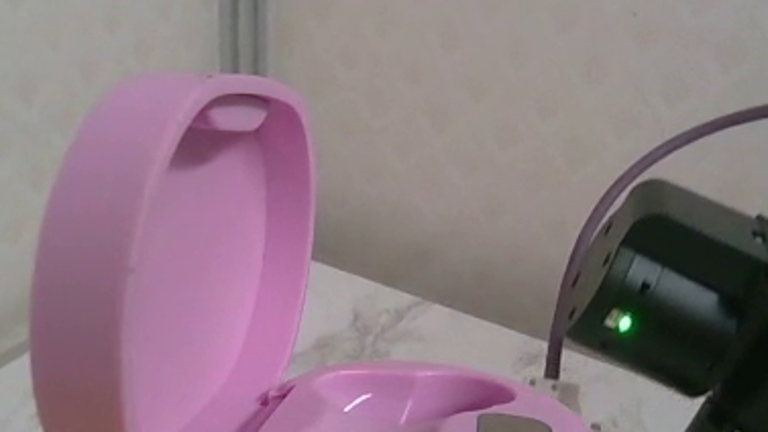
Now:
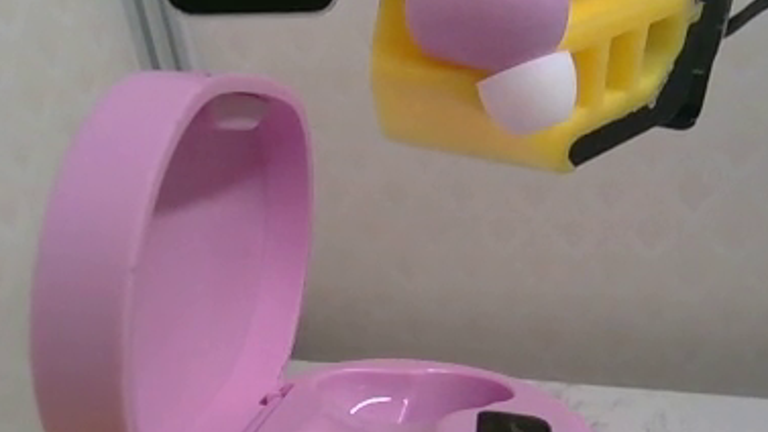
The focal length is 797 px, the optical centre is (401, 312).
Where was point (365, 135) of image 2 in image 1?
[424, 54]
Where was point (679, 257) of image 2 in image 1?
hidden
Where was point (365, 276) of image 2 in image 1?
[385, 193]
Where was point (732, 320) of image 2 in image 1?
hidden
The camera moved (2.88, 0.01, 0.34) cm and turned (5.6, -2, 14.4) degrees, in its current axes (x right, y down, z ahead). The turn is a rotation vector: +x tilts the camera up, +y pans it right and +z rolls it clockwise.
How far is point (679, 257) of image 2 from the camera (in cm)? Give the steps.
Same point in image 1: hidden, so can't triangulate
Depth ~ 68.5 cm
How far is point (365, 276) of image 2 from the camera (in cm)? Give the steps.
Same point in image 1: (385, 193)
Lens distortion: small
Without the rotation = (385, 193) rotated by (-5.6, 2, -14.4) degrees = (393, 275)
Shift in x = 393 - 365 = 28 px
Pixels from centre = 393 - 401 = -8 px
Depth = (focal length * move right - pixels from centre * move ahead) / shift = (797 * 2.88 - (-8) * 0.34) / 28 = (2295.36 - (-2.72)) / 28 = 2298.08 / 28 = 82.1 cm
